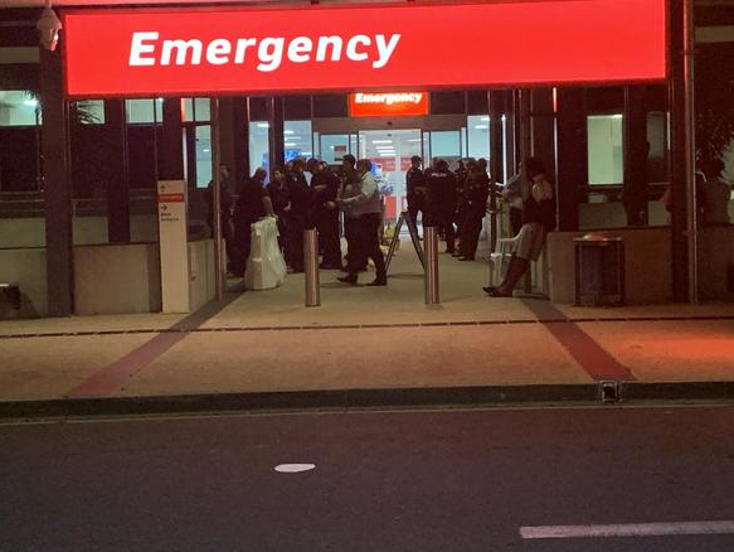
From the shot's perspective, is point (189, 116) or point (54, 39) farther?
point (189, 116)

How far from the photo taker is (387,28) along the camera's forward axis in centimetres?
1378

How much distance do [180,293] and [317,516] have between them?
869cm

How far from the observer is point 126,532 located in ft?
19.9

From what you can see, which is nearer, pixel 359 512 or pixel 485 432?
pixel 359 512

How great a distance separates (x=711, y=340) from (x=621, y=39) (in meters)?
4.08

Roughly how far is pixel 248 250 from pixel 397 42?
5.43 meters

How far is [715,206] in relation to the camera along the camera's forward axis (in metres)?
14.9

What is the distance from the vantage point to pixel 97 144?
17538mm

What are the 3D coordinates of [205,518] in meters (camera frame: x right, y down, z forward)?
(-0.84, 1.26, 6.28)

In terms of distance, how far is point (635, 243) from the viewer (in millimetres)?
14540

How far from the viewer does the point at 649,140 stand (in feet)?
50.4

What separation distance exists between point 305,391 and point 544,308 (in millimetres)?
5441

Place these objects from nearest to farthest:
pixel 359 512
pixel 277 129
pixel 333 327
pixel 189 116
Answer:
pixel 359 512, pixel 333 327, pixel 189 116, pixel 277 129

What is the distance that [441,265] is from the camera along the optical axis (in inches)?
806

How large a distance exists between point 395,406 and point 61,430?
8.37ft

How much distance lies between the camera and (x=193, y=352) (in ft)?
38.3

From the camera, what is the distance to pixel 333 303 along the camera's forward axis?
50.2 feet

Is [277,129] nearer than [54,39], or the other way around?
[54,39]

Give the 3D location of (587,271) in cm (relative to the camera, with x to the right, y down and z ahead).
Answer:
(262, -5, 1426)

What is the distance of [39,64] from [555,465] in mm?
9562

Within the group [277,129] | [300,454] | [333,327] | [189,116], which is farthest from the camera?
[277,129]

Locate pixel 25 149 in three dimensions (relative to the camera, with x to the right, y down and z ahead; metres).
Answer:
(-4.57, -1.69, 16.14)
